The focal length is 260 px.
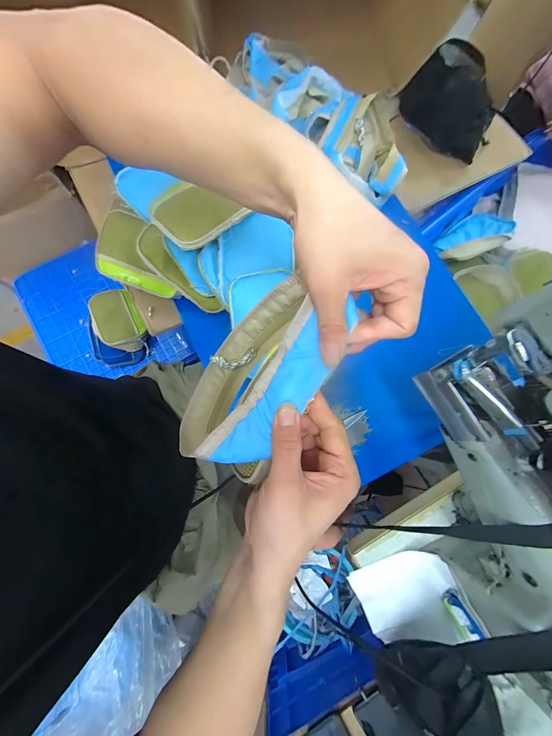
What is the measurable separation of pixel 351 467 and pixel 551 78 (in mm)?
1310

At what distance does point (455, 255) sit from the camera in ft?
2.291

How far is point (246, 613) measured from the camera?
0.192 metres

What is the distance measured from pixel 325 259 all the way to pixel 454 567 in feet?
1.361

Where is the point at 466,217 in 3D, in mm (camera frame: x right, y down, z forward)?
(539, -425, 778)

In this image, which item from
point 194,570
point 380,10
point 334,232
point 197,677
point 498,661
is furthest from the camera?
point 380,10

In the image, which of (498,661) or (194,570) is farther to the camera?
(194,570)

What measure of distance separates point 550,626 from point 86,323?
3.694 feet

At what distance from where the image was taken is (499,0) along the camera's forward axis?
149.0 cm

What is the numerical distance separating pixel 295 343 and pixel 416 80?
0.874 m

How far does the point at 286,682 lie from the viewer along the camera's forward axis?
0.692m

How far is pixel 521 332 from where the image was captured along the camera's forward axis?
178 mm

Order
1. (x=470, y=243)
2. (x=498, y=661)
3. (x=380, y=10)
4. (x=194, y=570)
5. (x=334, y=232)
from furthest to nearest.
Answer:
(x=380, y=10)
(x=470, y=243)
(x=194, y=570)
(x=498, y=661)
(x=334, y=232)

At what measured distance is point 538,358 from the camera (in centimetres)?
17.6

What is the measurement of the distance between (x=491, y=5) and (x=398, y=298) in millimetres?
2530

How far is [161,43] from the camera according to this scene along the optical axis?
18.2cm

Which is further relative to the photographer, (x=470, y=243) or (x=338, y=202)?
(x=470, y=243)

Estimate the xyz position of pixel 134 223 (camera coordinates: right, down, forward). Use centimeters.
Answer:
(-28.1, -28.2, 51.6)

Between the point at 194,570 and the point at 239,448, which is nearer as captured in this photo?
the point at 239,448

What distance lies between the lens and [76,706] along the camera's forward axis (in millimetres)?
620

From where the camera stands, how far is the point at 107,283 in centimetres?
84.9

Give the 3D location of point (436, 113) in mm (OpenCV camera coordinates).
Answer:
(396, -630, 689)

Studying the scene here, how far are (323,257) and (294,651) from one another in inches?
43.83
